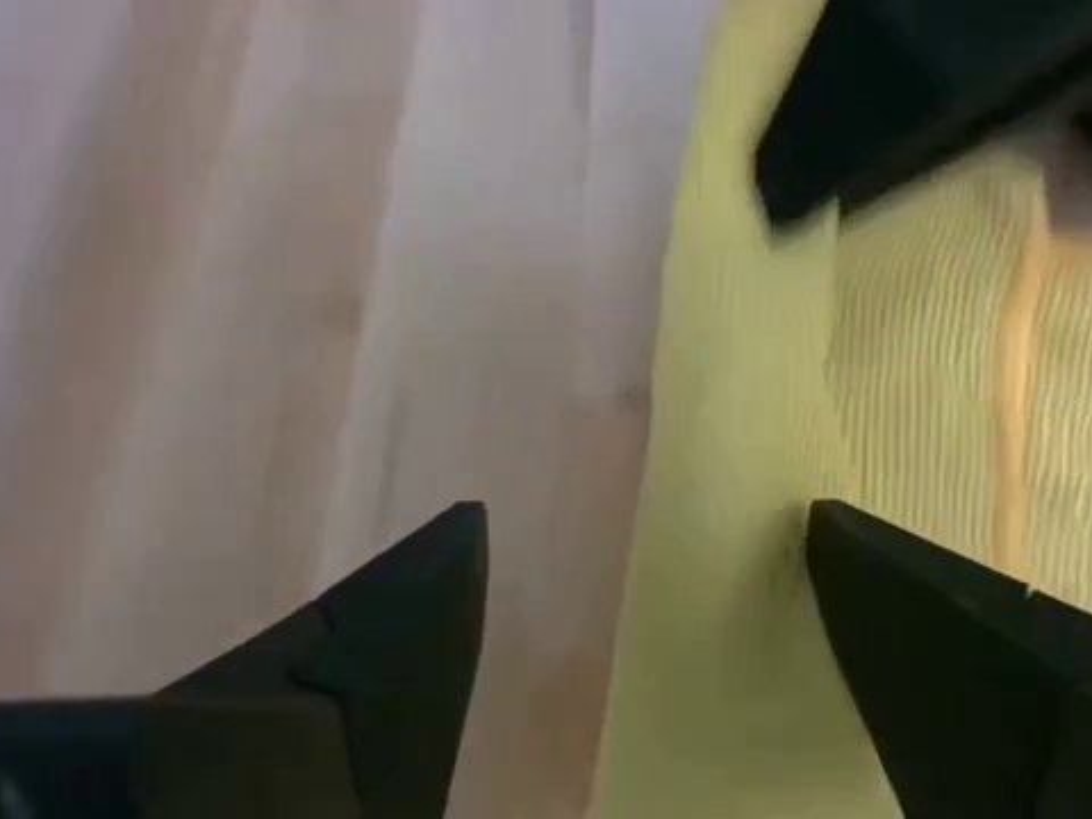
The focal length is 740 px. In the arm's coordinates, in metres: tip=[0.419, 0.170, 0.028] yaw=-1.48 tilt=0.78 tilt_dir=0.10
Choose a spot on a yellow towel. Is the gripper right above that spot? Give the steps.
Yellow towel: at (911, 351)
Going straight down, the gripper lands at: (662, 551)
Offset right in the picture ≈ 0.058 m
Offset up in the picture ≈ 0.049 m
Picture right, in the arm's axes = (cos(yaw), sin(yaw)) = (cos(-1.48), sin(-1.48)) = (0.091, -0.996)
Picture up, in the arm's axes = (-sin(yaw), cos(yaw)) = (0.996, 0.091)
Move = offset right × picture right + offset up × picture up = 0.058 × (0.091, -0.996) + 0.049 × (0.996, 0.091) = (0.054, -0.053) m
Target = tip + move = (0.419, 0.170) + (0.054, -0.053) = (0.473, 0.117) m
Distance to move = √(0.054² + (-0.053)²) = 0.076 m
Lined up (within 0.02 m)? 0.076 ≥ 0.02, so no
